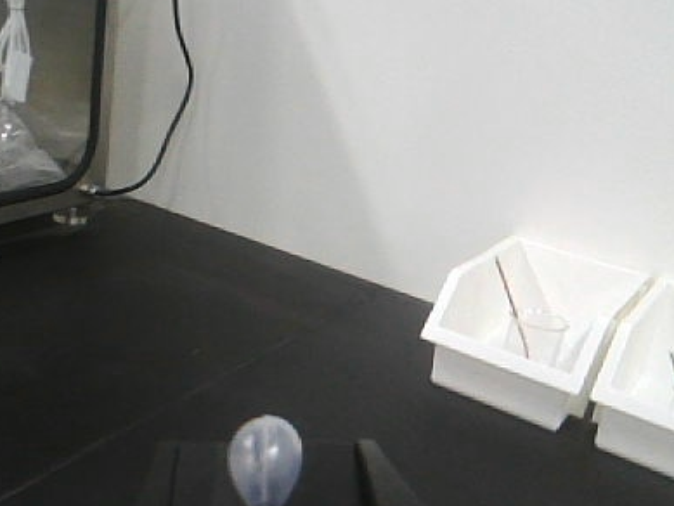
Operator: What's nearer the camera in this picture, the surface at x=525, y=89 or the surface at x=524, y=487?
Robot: surface at x=524, y=487
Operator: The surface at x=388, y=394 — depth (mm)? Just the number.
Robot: 856
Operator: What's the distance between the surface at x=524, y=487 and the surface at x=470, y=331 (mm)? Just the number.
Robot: 210
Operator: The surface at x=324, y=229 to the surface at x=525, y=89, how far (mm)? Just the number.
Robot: 321
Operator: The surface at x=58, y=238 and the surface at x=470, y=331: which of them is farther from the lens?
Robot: surface at x=58, y=238
